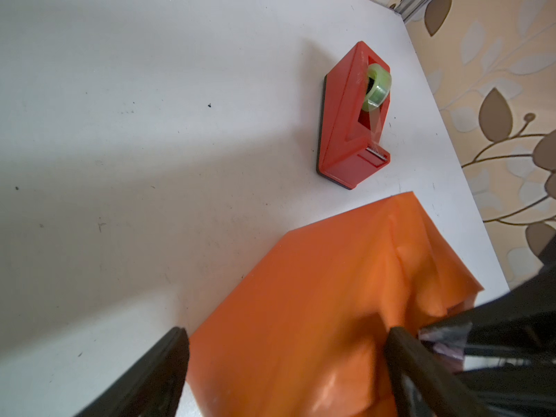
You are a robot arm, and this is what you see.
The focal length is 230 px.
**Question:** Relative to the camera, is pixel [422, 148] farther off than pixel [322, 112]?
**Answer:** Yes

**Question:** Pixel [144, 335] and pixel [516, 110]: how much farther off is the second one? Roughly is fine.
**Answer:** 32 cm

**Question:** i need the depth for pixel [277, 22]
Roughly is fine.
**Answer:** 31 cm

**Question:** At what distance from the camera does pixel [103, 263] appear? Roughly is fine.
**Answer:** 16 cm

